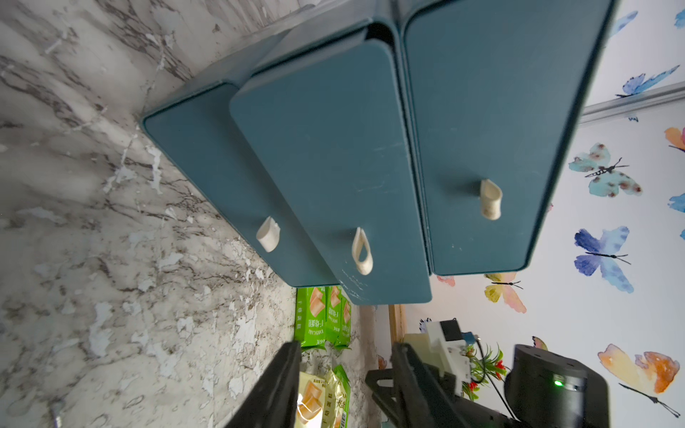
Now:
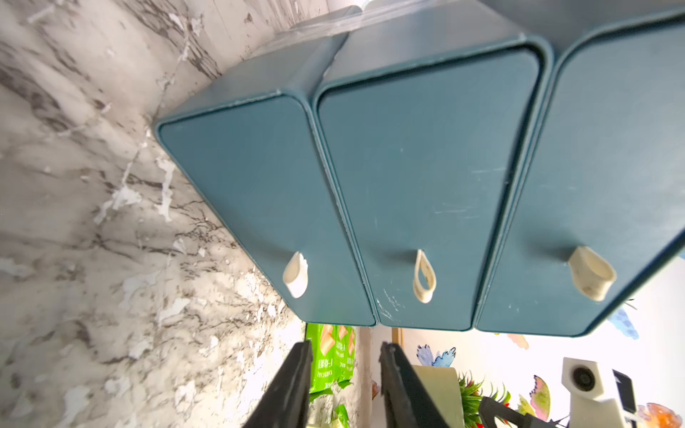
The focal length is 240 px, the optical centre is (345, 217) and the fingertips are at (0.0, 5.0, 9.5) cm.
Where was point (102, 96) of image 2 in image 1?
[101, 101]
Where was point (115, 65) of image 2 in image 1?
[107, 78]
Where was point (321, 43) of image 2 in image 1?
[268, 41]
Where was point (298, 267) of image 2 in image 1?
[269, 227]
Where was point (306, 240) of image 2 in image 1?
[272, 209]
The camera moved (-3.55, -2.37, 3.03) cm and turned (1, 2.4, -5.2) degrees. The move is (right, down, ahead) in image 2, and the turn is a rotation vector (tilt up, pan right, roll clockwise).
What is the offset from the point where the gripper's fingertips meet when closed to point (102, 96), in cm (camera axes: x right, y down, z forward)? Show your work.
In image 1: (101, 101)
Lens distortion: small, but non-square pixels can throw off triangulation
Depth by eye ~ 9.2 cm
Right of the camera ~ -9.3 cm
Down from the camera ~ -4.4 cm
From the fingertips = (right, down, depth) - fingertips = (-9.3, -4.4, 9.2) - (0.0, 5.0, 9.5) = (-9.3, -9.4, -0.3) cm
Between the fingers? no
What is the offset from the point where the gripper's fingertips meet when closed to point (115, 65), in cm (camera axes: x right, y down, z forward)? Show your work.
In image 1: (107, 78)
Lens distortion: small
Corrected for the turn = (107, 78) rotated by (-1, -2.4, 5.2) degrees = (103, 56)
Shift in x = 103 - 115 = -12 px
Pixels from centre = 103 - 345 = -242 px
Depth = (focal length * move right - pixels from centre * move ahead) / shift = (240 * (-3.55) - (-242) * 3.03) / (-12) = (-852 - (-733.26)) / (-12) = -118.74 / (-12) = 9.9 cm
Right of the camera ~ -9.5 cm
Down from the camera ~ -5.9 cm
From the fingertips = (right, down, depth) - fingertips = (-9.5, -5.9, 9.9) - (0.0, 5.0, 9.5) = (-9.5, -10.9, 0.4) cm
Between the fingers? no
